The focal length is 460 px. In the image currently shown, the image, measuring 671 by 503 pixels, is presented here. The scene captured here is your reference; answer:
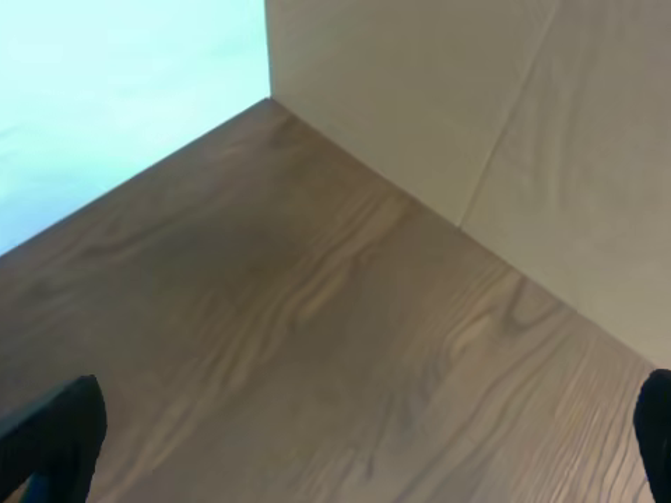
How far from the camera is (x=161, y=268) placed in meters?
0.626

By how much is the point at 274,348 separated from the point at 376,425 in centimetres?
15.4

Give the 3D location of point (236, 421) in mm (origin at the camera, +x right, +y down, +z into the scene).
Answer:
(-110, 192, 521)

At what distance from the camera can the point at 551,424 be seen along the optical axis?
20.87 inches

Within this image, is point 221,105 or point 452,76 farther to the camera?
point 221,105

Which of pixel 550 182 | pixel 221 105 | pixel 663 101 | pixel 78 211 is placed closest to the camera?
pixel 663 101

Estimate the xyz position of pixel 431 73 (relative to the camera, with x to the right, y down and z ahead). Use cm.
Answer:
(11.8, -21.8, 54.5)

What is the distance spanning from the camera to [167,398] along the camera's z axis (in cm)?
53.3

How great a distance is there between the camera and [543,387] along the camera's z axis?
55.4 centimetres

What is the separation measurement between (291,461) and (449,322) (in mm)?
261

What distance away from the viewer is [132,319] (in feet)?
1.917

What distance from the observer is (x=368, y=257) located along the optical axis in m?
0.649

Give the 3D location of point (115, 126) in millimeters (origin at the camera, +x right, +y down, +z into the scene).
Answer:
(-295, -169, 634)

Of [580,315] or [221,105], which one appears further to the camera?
[221,105]

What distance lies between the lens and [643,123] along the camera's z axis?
40.5 cm

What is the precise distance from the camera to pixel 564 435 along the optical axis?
52.3cm

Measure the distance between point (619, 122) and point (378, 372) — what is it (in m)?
0.382

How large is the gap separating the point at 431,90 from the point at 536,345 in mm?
361

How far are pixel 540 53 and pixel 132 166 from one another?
57.4 cm

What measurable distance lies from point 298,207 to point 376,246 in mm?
134

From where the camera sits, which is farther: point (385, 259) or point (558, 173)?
point (385, 259)

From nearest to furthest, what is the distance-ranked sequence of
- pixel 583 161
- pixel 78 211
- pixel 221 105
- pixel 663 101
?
pixel 663 101 < pixel 583 161 < pixel 78 211 < pixel 221 105

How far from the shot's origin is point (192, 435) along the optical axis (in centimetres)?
51.2
